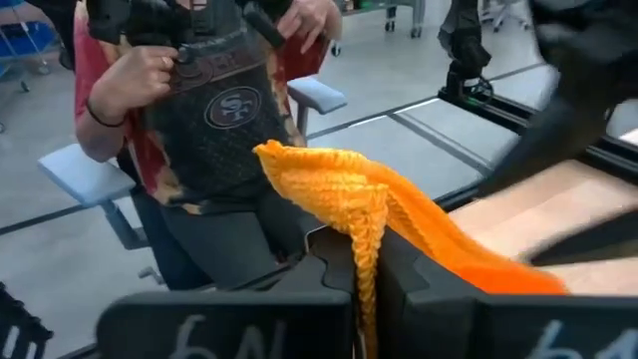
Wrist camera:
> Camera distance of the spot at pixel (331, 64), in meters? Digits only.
3.402
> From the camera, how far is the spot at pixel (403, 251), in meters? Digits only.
0.079
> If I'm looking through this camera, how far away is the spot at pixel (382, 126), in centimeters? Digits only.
222.8
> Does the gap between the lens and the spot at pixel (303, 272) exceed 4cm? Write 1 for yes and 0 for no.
1
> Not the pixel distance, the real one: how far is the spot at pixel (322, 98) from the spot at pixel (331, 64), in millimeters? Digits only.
2721
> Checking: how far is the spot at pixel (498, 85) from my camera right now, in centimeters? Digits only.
257.2
